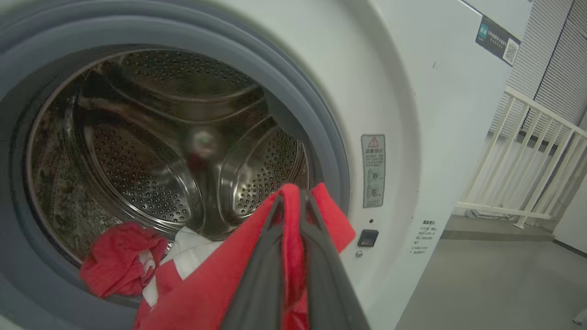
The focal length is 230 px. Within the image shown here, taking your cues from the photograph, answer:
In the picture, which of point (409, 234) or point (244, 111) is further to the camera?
point (244, 111)

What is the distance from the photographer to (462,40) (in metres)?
0.194

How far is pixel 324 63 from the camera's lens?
0.597ft

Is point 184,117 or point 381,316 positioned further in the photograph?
point 184,117

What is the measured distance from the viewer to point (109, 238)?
29.0cm

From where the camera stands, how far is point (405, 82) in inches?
7.60

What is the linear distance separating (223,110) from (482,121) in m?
0.412

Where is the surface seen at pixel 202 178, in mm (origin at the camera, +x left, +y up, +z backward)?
(199, -40, -499)

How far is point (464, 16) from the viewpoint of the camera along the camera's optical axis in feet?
0.615

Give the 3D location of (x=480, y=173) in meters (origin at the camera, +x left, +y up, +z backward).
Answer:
(-1.184, -0.085, -1.380)

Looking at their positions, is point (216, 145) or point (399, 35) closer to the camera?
point (399, 35)

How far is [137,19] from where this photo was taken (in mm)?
135

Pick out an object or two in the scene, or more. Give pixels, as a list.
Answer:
- drum (151,174)

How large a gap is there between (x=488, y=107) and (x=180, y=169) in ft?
1.685

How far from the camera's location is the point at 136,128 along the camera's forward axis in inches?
17.21

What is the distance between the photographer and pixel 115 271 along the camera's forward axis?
0.267m

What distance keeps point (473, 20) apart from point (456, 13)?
2.2cm

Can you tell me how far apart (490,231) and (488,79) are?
1747 millimetres
